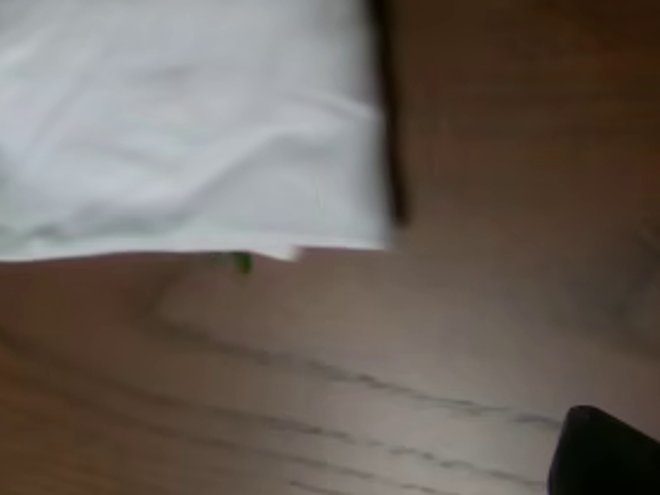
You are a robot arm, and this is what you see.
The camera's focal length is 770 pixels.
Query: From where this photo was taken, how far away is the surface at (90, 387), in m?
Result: Roughly 0.278 m
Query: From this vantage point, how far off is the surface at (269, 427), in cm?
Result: Roughly 25.5 cm
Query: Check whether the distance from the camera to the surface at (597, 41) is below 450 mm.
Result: Yes
